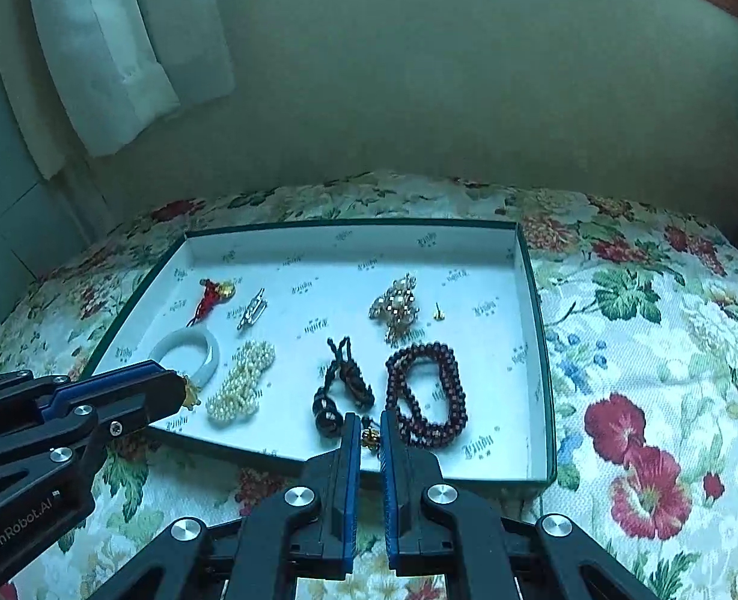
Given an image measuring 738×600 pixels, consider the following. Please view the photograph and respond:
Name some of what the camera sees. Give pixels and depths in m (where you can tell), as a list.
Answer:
- small gold earring (370, 438)
- gold stud (438, 313): 0.260 m

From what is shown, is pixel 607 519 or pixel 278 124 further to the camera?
pixel 278 124

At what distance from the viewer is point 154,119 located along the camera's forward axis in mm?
352

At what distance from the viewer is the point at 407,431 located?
193 mm

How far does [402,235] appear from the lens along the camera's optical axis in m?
0.31

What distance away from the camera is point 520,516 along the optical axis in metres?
0.15

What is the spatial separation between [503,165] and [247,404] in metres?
0.46

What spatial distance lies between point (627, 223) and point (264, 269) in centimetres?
41.3

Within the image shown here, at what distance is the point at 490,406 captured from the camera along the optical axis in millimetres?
204

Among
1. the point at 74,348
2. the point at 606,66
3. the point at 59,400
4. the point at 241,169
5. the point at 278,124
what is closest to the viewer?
the point at 59,400

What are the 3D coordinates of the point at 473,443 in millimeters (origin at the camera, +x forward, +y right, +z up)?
(188, 59, -79)

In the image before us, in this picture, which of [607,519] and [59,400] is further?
[607,519]

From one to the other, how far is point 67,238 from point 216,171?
427 millimetres

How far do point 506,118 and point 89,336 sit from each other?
1.885 feet

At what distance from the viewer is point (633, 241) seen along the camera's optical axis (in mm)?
333

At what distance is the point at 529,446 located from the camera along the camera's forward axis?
0.592 feet

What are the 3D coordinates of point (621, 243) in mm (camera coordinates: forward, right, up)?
(332, 274, 68)

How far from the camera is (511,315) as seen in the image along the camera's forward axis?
0.25 meters
